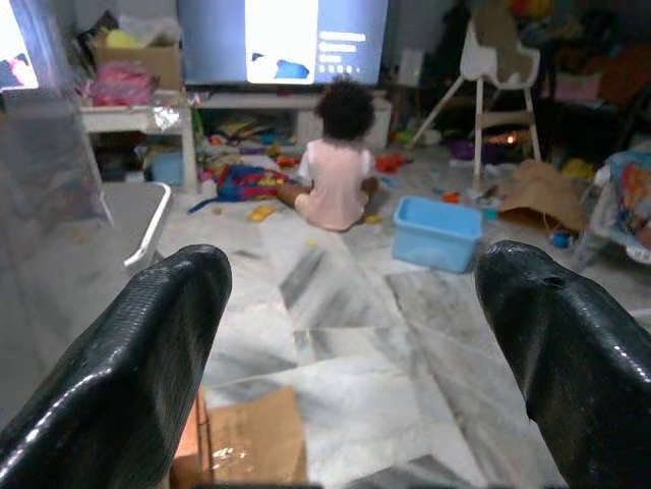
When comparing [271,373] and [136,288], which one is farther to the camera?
[271,373]

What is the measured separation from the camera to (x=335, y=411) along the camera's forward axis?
38.38 inches

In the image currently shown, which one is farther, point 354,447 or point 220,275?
point 354,447

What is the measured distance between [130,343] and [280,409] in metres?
0.958

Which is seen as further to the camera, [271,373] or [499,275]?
[271,373]

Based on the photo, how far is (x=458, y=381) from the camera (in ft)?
3.552

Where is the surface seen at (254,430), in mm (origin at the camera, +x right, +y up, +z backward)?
(-163, -413, -903)

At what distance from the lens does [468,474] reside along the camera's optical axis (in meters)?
0.880

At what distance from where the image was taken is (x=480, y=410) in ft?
3.337

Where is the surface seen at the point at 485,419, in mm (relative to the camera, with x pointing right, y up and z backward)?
(379, -429, -996)

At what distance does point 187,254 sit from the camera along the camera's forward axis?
9.1 centimetres

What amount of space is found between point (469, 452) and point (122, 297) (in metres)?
1.029

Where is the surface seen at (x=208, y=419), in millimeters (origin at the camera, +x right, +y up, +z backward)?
(-259, -379, -881)

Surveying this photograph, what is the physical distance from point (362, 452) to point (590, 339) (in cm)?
94.4

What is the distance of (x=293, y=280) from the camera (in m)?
1.372

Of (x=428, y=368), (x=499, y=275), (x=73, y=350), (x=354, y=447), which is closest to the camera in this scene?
(x=73, y=350)

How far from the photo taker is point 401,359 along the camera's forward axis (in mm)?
1131

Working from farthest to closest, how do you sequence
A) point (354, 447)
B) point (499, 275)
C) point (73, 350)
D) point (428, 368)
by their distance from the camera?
1. point (428, 368)
2. point (354, 447)
3. point (499, 275)
4. point (73, 350)

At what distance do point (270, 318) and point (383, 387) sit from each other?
1.260 ft

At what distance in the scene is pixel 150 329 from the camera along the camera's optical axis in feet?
0.210

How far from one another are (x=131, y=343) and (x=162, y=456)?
0.024 meters

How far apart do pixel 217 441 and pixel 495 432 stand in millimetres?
639

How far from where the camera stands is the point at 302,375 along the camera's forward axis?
105.3 centimetres
